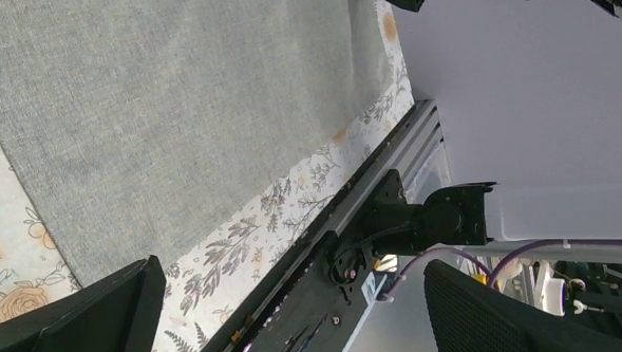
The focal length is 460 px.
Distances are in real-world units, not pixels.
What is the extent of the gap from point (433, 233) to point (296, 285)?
0.158 meters

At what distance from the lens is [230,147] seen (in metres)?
0.385

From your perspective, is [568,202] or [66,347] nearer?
[66,347]

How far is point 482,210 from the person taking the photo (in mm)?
467

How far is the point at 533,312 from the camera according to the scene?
96mm

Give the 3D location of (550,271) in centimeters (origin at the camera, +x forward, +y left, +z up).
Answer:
(135.5, -71.5, -28.5)

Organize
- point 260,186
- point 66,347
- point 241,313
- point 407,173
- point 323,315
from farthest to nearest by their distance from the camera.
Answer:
1. point 407,173
2. point 323,315
3. point 260,186
4. point 241,313
5. point 66,347

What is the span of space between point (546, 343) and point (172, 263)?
291mm

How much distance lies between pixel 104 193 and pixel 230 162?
0.389 feet

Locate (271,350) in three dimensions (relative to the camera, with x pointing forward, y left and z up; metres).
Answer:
(0.410, 0.036, -0.161)

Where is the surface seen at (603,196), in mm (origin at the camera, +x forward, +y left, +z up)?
(411, -261, -18)

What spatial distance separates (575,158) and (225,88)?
0.596m

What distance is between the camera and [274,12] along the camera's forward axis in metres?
0.443

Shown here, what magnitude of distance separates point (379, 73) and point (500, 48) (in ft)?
0.691

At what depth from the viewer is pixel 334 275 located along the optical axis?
0.493m

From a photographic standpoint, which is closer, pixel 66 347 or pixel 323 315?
pixel 66 347

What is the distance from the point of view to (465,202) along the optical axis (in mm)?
475

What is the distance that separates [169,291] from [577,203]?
0.367 m

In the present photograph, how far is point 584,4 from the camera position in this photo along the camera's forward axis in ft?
2.042

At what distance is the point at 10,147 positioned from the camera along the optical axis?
243 mm

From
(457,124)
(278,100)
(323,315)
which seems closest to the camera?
(278,100)

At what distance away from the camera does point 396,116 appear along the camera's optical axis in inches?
26.04
